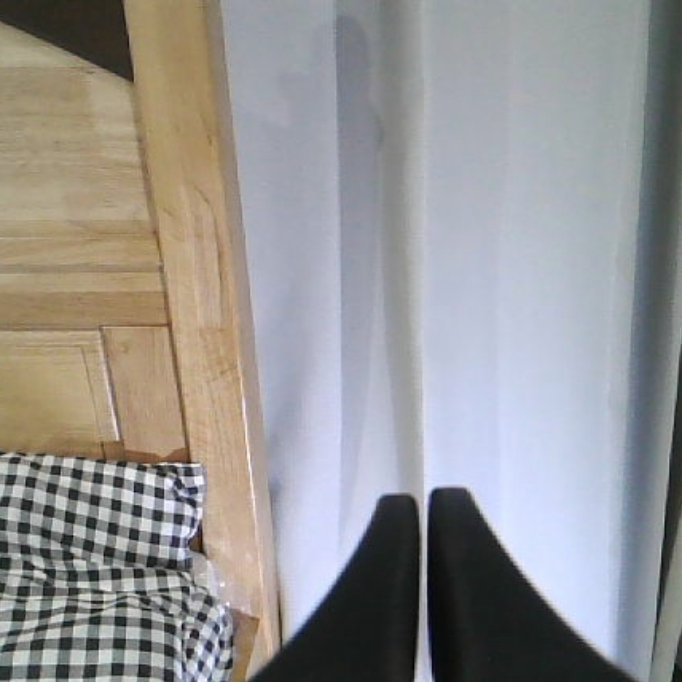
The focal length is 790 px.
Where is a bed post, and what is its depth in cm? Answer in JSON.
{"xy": [176, 40], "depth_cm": 62.7}
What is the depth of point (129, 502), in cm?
76.2
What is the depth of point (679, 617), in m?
1.118
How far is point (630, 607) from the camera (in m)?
1.102
